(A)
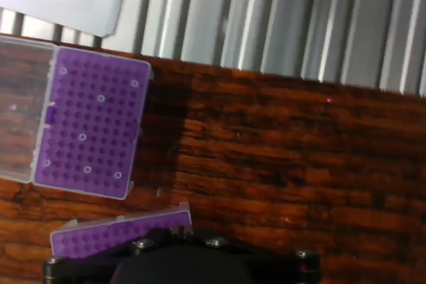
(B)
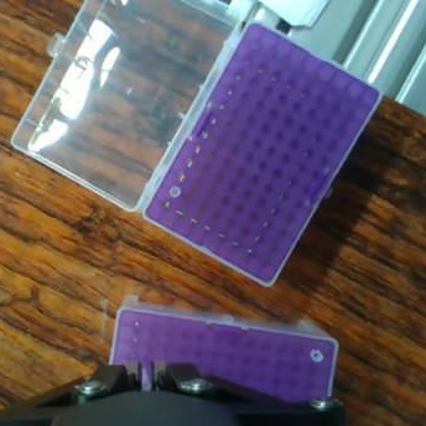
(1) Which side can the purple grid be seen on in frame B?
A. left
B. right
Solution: B
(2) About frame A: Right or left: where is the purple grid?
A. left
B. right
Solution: A
